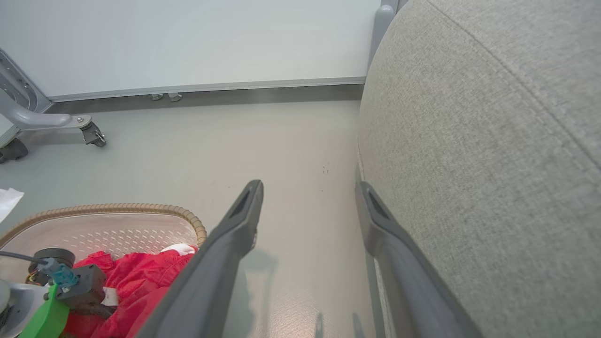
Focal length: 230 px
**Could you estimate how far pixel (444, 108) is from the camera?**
15.4cm.

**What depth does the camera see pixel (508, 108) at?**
11.9cm.

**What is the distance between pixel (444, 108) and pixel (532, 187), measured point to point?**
7.4cm.

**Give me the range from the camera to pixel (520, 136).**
10.9cm.

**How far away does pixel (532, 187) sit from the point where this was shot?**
9.8cm.

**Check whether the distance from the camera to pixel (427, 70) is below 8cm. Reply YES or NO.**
NO.

